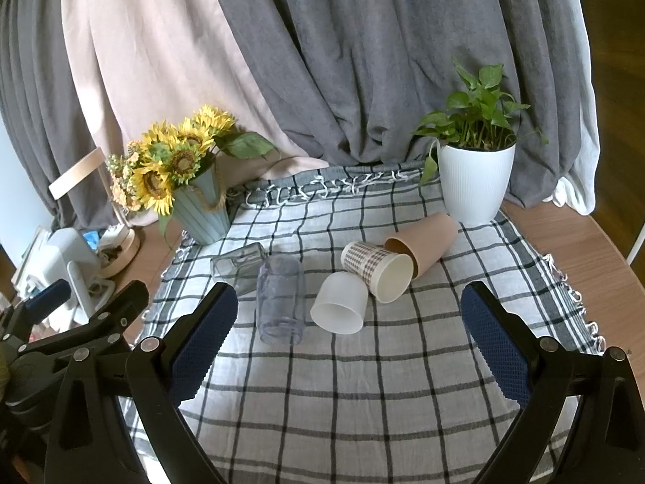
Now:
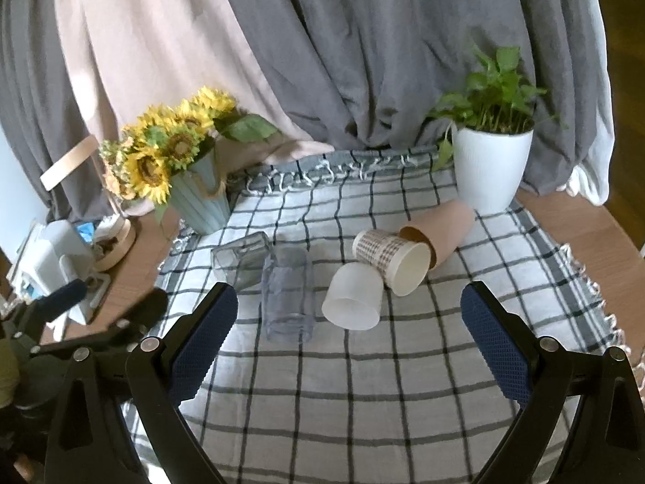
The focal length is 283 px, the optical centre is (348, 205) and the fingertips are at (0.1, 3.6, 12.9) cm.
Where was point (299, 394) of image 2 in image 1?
[289, 392]
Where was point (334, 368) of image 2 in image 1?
[321, 369]
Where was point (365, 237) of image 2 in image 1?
[352, 249]
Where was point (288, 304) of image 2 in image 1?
[281, 309]
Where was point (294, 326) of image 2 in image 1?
[285, 329]
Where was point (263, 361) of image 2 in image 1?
[256, 361]
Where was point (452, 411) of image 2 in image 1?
[430, 410]
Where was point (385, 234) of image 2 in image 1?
[372, 246]
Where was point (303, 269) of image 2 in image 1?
[295, 278]
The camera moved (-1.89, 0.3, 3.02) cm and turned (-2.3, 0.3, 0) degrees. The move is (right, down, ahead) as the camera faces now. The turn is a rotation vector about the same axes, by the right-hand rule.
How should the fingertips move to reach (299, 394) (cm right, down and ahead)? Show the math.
Same point in image 1: (289, 392)
Lens distortion: too large to triangulate
Depth by eye ≈ 26.2 cm
Right of the camera ≈ -5.4 cm
Down from the camera ≈ 21.2 cm
Offset = (right, down, depth) - fingertips = (-5.4, 21.2, 26.2) - (0.1, 3.6, 12.9) = (-5.5, 17.6, 13.3) cm
Would closing now pinch that exact spot? no
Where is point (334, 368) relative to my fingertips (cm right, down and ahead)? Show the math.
Same point in image 1: (321, 369)
Lens distortion: too large to triangulate
Depth by eye ≈ 28.5 cm
Right of the camera ≈ -1.6 cm
Down from the camera ≈ 18.7 cm
Offset = (right, down, depth) - fingertips = (-1.6, 18.7, 28.5) - (0.1, 3.6, 12.9) = (-1.7, 15.1, 15.6) cm
Would closing now pinch that exact spot? no
